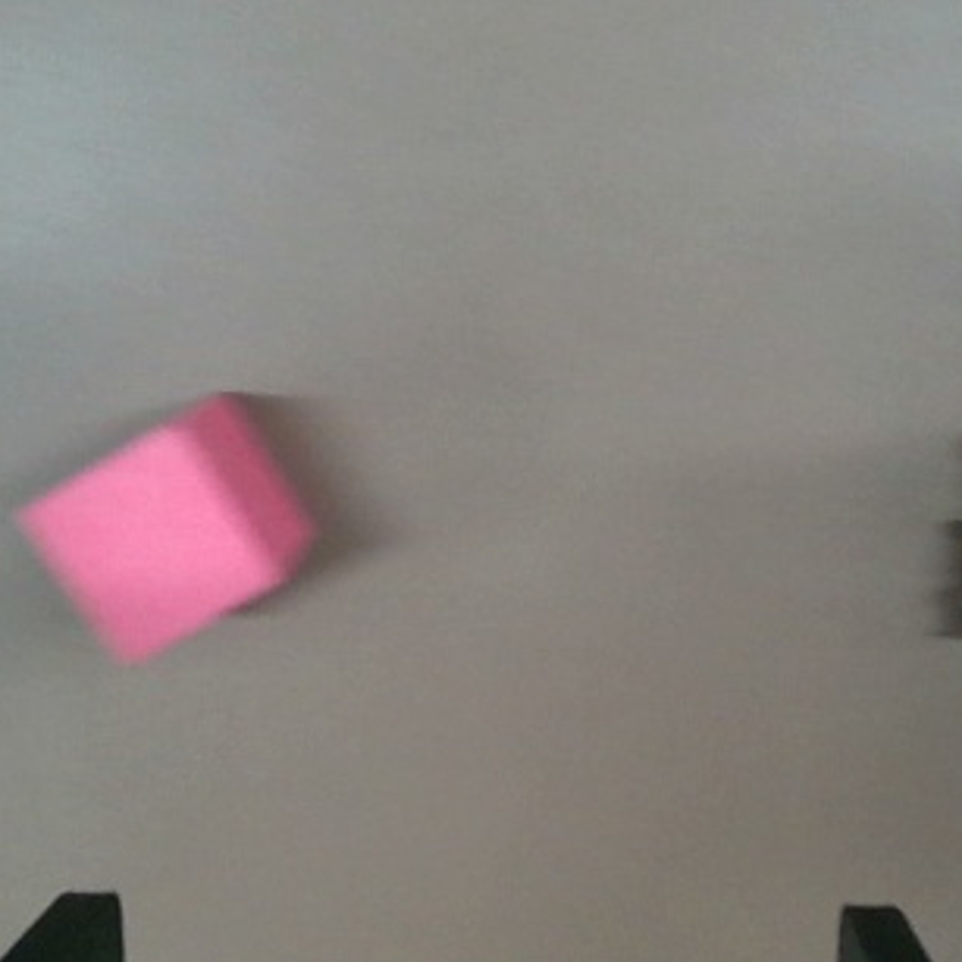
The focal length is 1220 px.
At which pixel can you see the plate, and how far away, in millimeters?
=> not in the image
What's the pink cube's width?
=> approximately 83 mm
